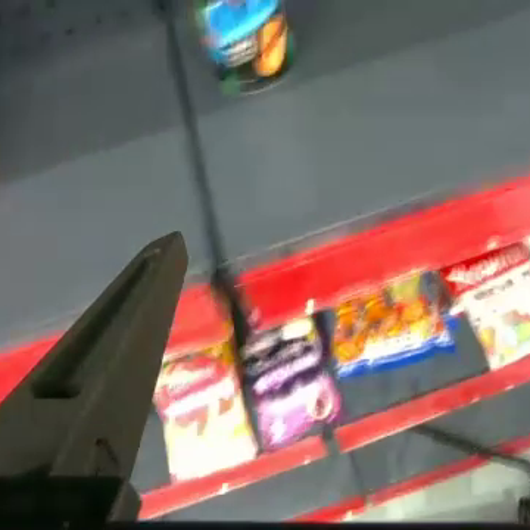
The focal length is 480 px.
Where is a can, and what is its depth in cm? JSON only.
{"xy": [243, 24], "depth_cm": 32.2}
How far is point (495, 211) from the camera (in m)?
0.29
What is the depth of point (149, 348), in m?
0.10
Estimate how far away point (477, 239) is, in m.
0.29
